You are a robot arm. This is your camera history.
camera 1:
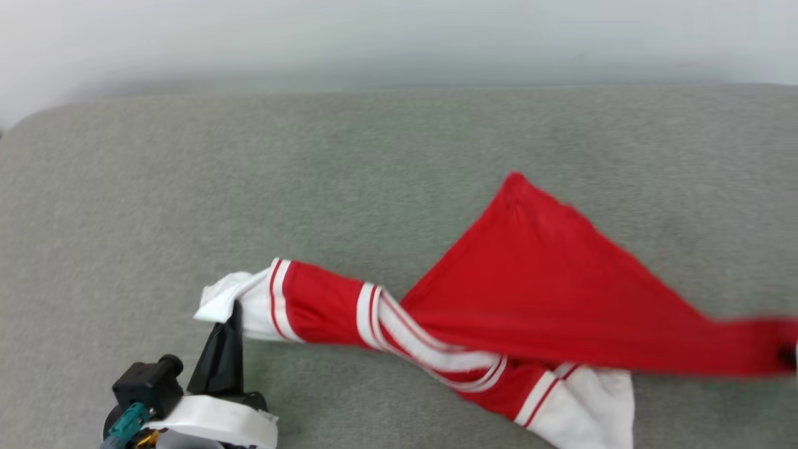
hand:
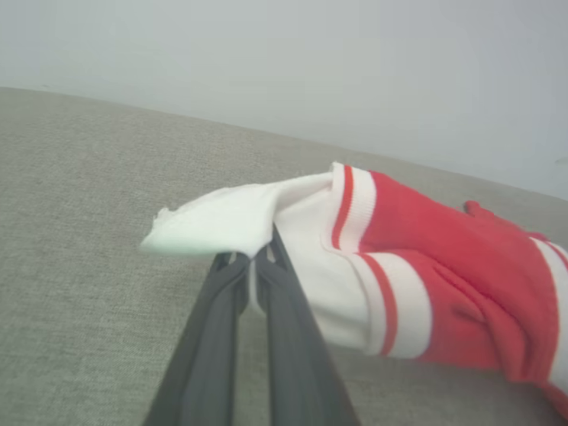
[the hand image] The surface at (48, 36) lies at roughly 16.8 in from the camera.
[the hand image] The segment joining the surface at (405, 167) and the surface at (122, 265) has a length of 14.4 in.
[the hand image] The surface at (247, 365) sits 5.9 in from the camera.
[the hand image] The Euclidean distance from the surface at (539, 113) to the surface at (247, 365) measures 30.6 in.
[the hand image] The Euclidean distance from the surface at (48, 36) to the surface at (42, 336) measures 21.0 in.
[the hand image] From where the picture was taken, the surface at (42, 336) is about 5.2 in away.
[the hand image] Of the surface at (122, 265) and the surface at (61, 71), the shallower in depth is the surface at (122, 265).
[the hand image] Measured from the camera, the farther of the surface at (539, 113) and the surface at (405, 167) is the surface at (539, 113).
